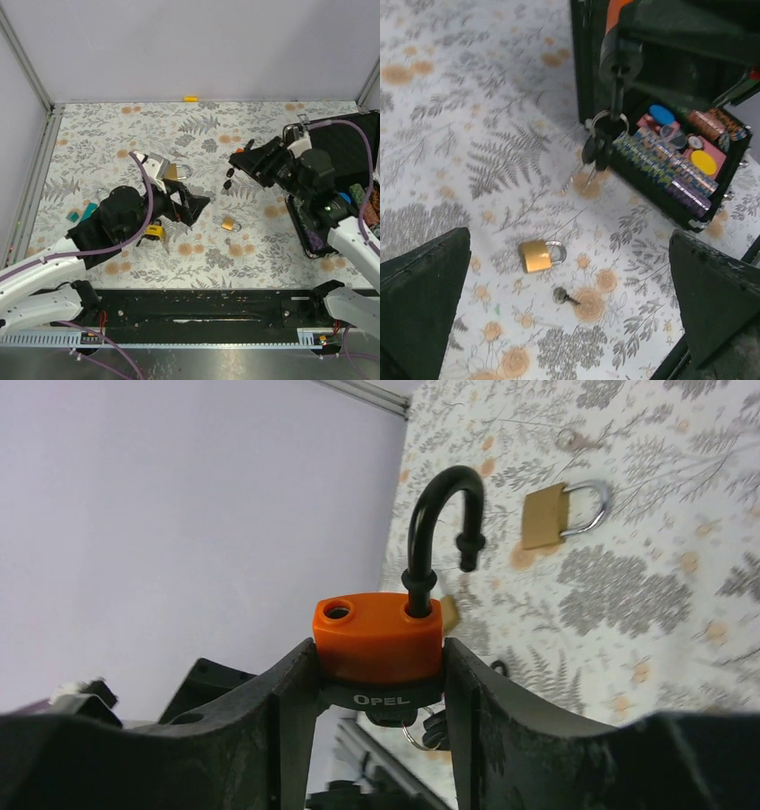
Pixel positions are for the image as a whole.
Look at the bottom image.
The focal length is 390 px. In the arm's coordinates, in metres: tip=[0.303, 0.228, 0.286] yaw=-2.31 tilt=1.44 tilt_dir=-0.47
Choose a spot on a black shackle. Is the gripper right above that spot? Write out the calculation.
Black shackle: pixel (422, 532)
Spot straight below the gripper: (744, 694)
Error right in the image ~ 0.055 m, ignoring height (the point only appears left of the landing spot because of the viewpoint)
Error up in the image ~ 0.015 m
Image right, in the arm's axes = (cos(yaw), sin(yaw)) = (cos(-2.31), sin(-2.31)) = (-0.674, -0.739)
Image up, in the arm's axes = (-sin(yaw), cos(yaw)) = (0.739, -0.674)
Move = error right * image right + error up * image up = 0.055 * (-0.674, -0.739) + 0.015 * (0.739, -0.674) = (-0.026, -0.051) m
Goal = tip + move = (0.303, 0.228) + (-0.026, -0.051) = (0.277, 0.177) m
Length of the move = sqrt((-0.026)**2 + (-0.051)**2) = 0.057 m
Lined up (within 0.02 m)? 0.057 >= 0.02, so no
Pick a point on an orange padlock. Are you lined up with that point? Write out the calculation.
Orange padlock: pixel (379, 634)
Spot straight below the gripper: (744, 694)
Error right in the image ~ 0.024 m, ignoring height (the point only appears left of the landing spot because of the viewpoint)
Error up in the image ~ -0.004 m
Image right, in the arm's axes = (cos(yaw), sin(yaw)) = (cos(-2.31), sin(-2.31)) = (-0.674, -0.739)
Image up, in the arm's axes = (-sin(yaw), cos(yaw)) = (0.739, -0.674)
Move = error right * image right + error up * image up = 0.024 * (-0.674, -0.739) + (-0.004) * (0.739, -0.674) = (-0.019, -0.015) m
Goal = tip + move = (0.303, 0.228) + (-0.019, -0.015) = (0.284, 0.213) m
Length of the move = sqrt((-0.019)**2 + (-0.015)**2) = 0.024 m
Lined up (within 0.02 m)? 0.024 >= 0.02, so no
